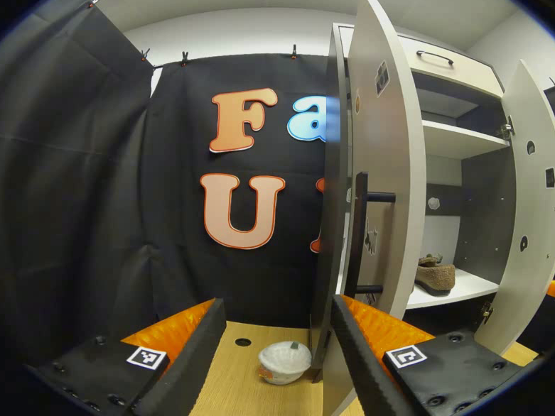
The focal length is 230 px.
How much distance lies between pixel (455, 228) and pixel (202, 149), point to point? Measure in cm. 98.3 cm.
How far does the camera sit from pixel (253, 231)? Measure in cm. 74.3 cm.
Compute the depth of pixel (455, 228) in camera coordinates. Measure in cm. 65.4 cm.
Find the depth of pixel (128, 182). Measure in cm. 66.2 cm.
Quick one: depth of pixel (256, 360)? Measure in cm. 53.9 cm.
